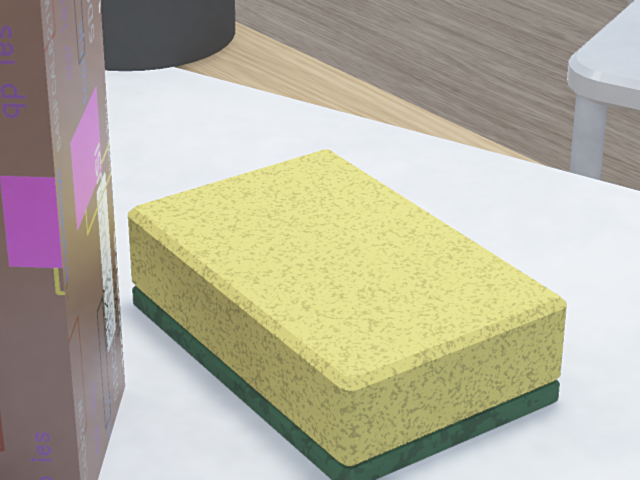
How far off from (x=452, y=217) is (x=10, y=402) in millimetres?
184

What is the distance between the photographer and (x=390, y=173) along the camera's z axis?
0.521 metres

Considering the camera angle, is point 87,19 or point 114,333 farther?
point 114,333

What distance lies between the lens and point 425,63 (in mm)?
2600

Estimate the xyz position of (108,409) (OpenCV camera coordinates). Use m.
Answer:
(-0.050, 0.040, 0.392)

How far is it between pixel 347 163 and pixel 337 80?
0.440 feet

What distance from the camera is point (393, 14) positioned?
2783 millimetres

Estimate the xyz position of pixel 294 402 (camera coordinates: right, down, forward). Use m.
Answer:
(-0.006, 0.038, 0.385)

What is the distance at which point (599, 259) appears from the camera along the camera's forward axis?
473 mm

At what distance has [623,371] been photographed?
0.423 m

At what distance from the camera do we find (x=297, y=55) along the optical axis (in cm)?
60.8

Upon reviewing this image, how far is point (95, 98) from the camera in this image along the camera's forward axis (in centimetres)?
36.3

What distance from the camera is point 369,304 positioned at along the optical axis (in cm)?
39.3

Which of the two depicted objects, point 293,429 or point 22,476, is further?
point 293,429

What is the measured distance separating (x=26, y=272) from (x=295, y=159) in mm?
140

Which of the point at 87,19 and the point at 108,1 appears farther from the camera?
the point at 108,1

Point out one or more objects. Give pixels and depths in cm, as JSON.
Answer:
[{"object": "sponge", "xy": [346, 313], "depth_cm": 38.9}]

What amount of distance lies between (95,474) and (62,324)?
52 millimetres
